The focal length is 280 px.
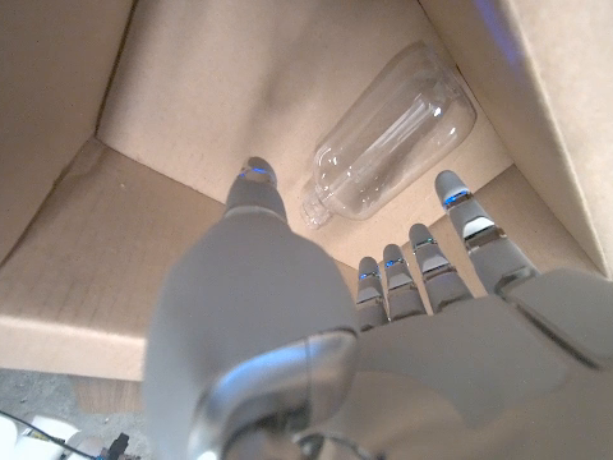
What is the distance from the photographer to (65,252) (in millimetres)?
171

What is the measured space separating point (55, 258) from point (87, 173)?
6.4cm

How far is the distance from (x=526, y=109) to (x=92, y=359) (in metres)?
0.26

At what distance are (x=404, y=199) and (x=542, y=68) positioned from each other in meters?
0.21

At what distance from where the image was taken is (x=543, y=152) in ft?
0.40

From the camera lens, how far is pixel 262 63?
0.637 feet

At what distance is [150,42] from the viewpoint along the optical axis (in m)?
0.18

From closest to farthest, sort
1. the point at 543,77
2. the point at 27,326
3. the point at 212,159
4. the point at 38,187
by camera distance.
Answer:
the point at 543,77
the point at 27,326
the point at 38,187
the point at 212,159

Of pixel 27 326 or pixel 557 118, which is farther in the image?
pixel 27 326

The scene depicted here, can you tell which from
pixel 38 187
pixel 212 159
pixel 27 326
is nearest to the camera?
pixel 27 326

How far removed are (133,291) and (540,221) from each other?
1.033 ft

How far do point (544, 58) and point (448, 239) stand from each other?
0.24 m

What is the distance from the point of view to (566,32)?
0.07m

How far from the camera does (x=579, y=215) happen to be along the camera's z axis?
13.7 cm

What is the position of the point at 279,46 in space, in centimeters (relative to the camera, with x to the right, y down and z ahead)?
(-1.6, -10.7, 18.8)

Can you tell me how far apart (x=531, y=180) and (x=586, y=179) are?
5.35 inches

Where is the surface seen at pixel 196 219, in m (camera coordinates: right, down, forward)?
(-0.090, -0.008, 0.243)

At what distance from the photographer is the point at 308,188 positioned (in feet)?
0.88

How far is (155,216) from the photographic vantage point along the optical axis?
0.22m

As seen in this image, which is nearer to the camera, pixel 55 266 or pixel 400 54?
pixel 55 266

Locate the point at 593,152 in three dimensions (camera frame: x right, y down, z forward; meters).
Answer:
(0.107, -0.026, 0.097)

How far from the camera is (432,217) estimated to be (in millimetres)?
307
